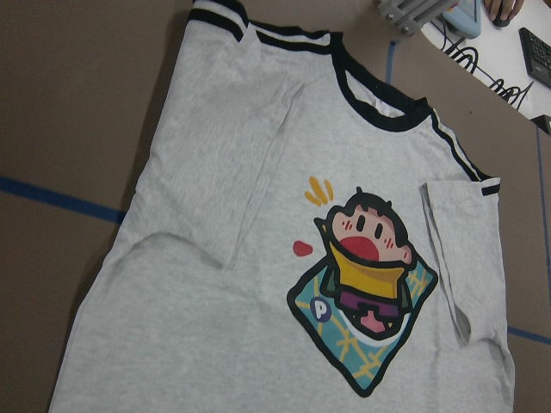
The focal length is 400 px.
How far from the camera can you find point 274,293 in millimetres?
354

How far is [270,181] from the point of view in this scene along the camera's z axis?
1.242ft

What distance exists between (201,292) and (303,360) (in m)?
0.11

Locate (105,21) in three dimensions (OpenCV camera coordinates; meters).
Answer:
(-0.138, -0.152, 0.324)

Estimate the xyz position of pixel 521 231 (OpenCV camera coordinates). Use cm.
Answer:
(38.6, 3.6, 62.9)

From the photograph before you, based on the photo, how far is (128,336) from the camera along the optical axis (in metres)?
0.28

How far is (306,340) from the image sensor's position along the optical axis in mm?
363

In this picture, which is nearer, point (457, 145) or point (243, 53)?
point (243, 53)

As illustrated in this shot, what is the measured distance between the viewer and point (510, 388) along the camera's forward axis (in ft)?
1.70

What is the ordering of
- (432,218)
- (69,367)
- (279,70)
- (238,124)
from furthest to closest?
(432,218) → (279,70) → (238,124) → (69,367)

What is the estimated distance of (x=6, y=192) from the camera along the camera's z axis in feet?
0.85

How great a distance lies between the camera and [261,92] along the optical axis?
15.45 inches

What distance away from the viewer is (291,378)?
345 millimetres

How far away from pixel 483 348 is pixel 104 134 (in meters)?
0.50

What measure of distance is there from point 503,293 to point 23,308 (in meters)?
0.54

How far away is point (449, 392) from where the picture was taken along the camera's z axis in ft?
1.49

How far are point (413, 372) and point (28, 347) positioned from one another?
0.36 m

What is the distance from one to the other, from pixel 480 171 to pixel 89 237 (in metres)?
0.54

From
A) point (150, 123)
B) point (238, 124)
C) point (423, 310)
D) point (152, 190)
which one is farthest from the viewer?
point (423, 310)

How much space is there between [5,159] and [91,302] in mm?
111

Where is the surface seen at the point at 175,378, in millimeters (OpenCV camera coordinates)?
(-74, 124, 292)

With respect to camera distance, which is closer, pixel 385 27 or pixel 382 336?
pixel 382 336

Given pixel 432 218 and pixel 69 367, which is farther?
pixel 432 218
